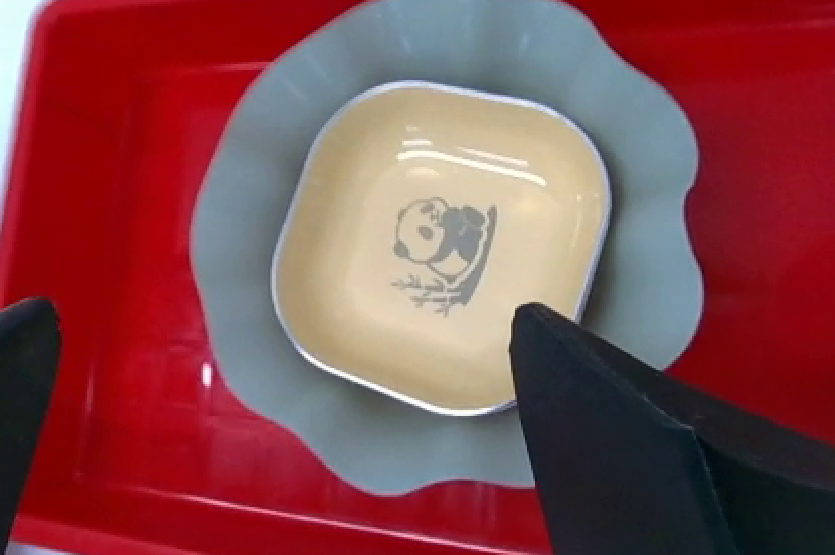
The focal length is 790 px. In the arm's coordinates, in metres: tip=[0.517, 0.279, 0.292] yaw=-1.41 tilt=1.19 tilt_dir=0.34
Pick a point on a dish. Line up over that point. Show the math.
Dish: at (447, 208)
Spot straight below the gripper: (521, 395)
Error right in the picture ≈ -0.025 m
Error up in the picture ≈ 0.089 m
Picture right, in the arm's axes = (cos(yaw), sin(yaw)) = (cos(-1.41), sin(-1.41)) = (0.160, -0.987)
Picture up, in the arm's axes = (-sin(yaw), cos(yaw)) = (0.987, 0.160)
Move = error right × picture right + error up × picture up = -0.025 × (0.160, -0.987) + 0.089 × (0.987, 0.160) = (0.084, 0.039) m
New position = tip + move = (0.517, 0.279) + (0.084, 0.039) = (0.601, 0.318) m
Distance to move = √(0.084² + 0.039²) = 0.093 m
Lined up to begin with (within 0.02 m)? 0.093 ≥ 0.02, so no
